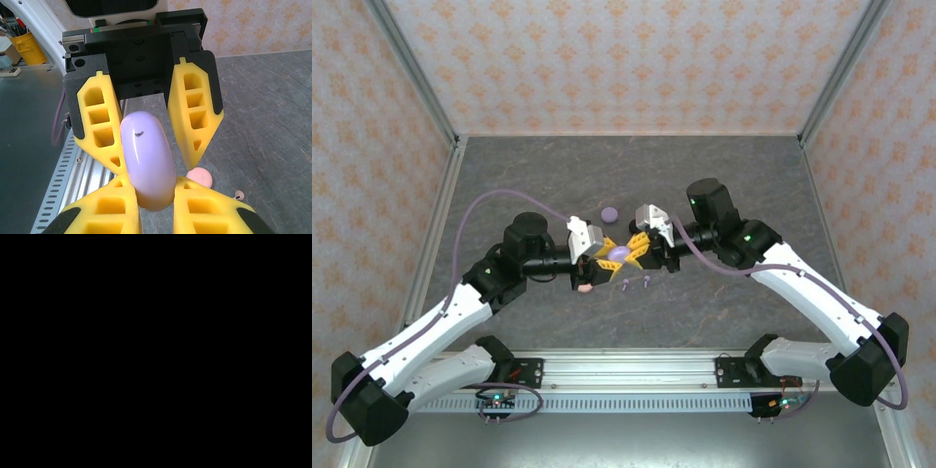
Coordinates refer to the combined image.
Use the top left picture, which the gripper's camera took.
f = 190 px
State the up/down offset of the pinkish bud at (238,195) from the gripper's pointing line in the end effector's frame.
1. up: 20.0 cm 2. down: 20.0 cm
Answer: 2.
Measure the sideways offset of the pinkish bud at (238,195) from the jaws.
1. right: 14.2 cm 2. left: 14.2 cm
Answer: 1.
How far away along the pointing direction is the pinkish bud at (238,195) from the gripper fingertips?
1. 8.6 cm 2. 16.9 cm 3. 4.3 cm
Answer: 2.
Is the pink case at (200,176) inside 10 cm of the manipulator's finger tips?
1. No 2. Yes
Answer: 1.
